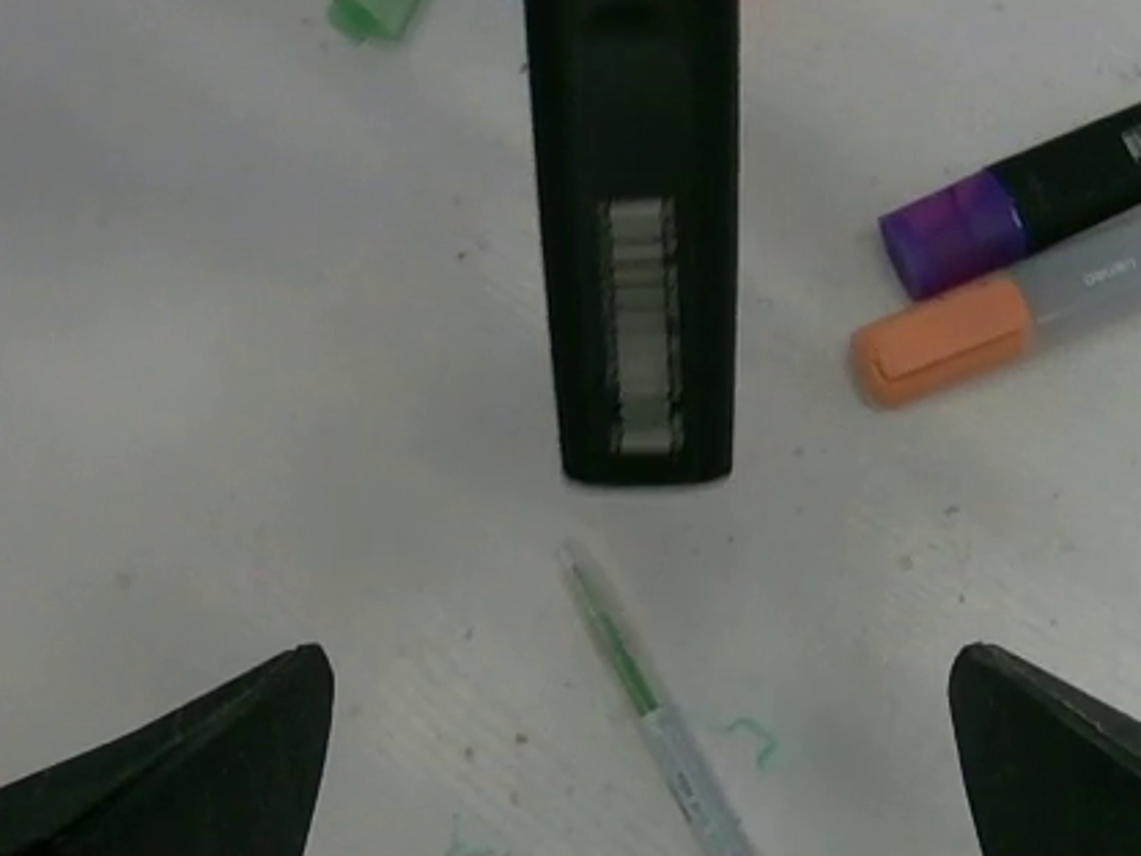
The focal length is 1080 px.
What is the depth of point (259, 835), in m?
0.121
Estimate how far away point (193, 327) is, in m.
0.339
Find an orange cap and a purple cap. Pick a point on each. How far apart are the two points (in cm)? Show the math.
Orange cap: pixel (933, 347), depth ≈ 28.3 cm
Purple cap: pixel (947, 234), depth ≈ 29.0 cm
Offset across the image ≈ 3.2 cm
Depth offset = 29.0 − 28.3 = 0.7 cm
Straight-line distance = √(offset across the image² + depth offset²) = √(3.2² + 0.7²) = 3.3 cm
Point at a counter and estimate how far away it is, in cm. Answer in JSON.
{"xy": [80, 371], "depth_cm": 34.3}
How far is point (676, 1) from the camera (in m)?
0.124
